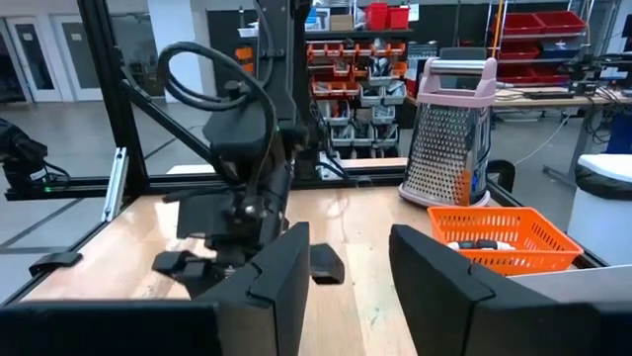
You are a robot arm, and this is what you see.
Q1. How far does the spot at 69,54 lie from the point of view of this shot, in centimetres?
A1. It's about 479.0 centimetres away.

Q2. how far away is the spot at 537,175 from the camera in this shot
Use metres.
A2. Looks like 2.802 metres.

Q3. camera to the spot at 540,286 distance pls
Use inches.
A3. Around 11.6 inches.

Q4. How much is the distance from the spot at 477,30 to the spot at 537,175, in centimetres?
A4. It comes to 210.2 centimetres.

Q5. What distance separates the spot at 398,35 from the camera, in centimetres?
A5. About 210.5 centimetres from the camera.

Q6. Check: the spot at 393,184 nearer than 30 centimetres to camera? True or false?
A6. False

